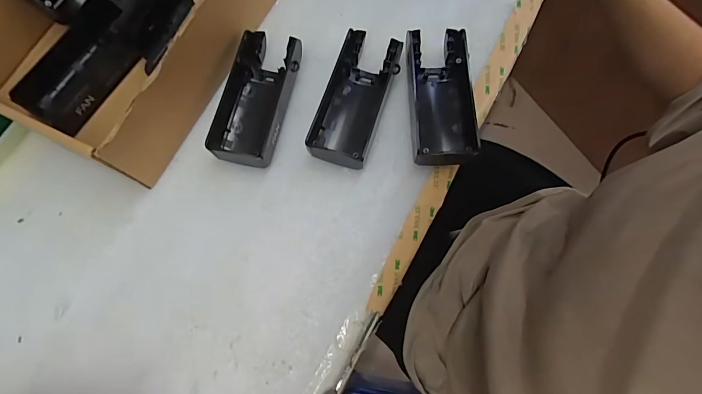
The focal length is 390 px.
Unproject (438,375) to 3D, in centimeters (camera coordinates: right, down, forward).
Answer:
(10.1, 20.7, 44.8)

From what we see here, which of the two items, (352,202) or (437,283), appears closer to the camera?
(352,202)

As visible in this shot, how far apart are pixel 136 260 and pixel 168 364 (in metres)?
0.08

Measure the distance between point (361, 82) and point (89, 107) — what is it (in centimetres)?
21.6

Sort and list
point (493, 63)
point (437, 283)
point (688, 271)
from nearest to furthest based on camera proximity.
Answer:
point (688, 271) < point (493, 63) < point (437, 283)

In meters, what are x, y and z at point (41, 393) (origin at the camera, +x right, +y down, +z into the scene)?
(-0.208, 0.132, 0.260)

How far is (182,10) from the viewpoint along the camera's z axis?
1.097 feet

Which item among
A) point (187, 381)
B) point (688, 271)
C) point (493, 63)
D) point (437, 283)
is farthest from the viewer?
point (437, 283)

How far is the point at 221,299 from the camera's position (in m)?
0.27

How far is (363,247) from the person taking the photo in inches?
11.08

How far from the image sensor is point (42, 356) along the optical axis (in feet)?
0.88

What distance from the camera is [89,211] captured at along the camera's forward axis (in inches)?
11.64

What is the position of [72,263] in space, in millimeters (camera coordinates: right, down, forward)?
(-206, 49, 286)

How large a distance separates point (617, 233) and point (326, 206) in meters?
0.20

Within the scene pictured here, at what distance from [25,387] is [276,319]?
17.4 cm

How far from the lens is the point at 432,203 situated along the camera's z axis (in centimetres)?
29.0

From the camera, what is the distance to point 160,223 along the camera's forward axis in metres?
0.29

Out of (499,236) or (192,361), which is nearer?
(192,361)

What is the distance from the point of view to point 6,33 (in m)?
0.31

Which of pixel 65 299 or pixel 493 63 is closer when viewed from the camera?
pixel 65 299

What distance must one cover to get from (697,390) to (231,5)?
14.43 inches

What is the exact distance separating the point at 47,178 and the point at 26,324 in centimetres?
10.8

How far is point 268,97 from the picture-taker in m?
0.32
